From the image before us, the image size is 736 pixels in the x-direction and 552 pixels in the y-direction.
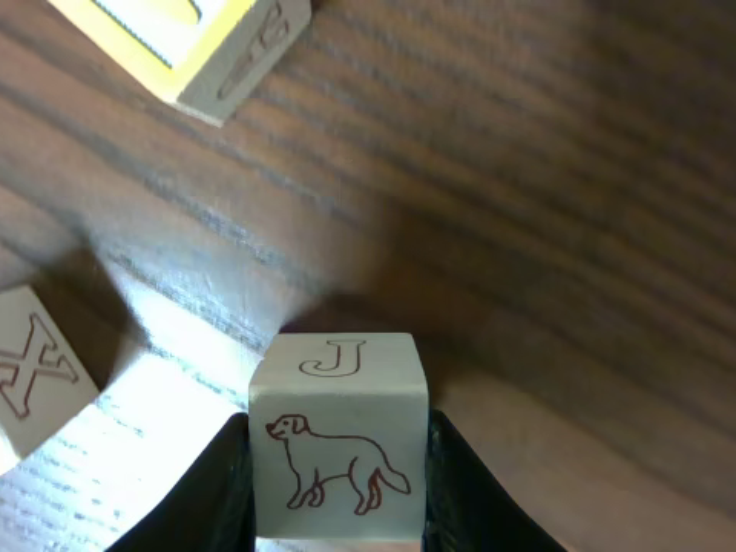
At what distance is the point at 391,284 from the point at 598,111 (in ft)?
0.18

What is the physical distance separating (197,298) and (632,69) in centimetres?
10.1

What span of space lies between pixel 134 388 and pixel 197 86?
0.237ft

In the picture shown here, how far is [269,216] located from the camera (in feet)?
0.35

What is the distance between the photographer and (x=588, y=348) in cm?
11.2

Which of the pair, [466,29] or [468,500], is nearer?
[468,500]

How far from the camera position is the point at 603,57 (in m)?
0.10

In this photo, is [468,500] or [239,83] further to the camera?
[239,83]

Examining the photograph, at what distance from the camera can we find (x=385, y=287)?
10.9 centimetres

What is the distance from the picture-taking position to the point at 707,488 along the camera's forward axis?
0.12m

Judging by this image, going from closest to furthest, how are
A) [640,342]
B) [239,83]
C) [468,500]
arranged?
[468,500]
[239,83]
[640,342]

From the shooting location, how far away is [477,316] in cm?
11.0

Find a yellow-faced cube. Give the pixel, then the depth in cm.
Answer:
[189,39], 7.1 cm

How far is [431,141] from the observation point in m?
0.10

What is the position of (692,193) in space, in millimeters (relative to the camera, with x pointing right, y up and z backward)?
(66, 17, -106)

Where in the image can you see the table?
(611, 230)

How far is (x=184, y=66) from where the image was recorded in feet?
0.23

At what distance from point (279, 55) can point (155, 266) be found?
0.05m

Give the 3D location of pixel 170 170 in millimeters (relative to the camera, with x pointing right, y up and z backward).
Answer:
(-42, 22, -103)
